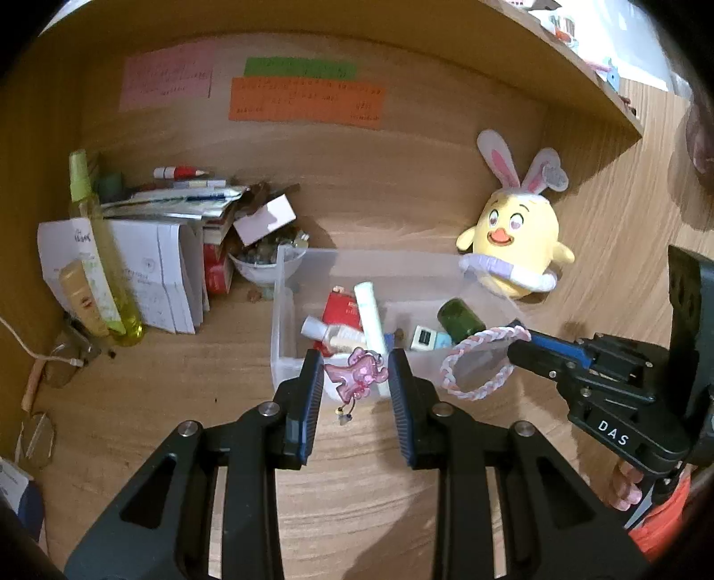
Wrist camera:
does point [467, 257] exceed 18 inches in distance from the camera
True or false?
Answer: false
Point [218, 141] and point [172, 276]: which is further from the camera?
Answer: point [218, 141]
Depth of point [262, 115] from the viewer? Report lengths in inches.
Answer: 11.6
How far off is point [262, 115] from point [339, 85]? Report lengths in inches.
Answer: 4.3
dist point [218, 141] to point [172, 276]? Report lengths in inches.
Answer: 7.9
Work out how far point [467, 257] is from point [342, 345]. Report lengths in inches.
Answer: 8.6
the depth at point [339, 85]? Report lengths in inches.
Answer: 11.5
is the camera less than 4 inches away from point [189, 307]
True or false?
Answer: false
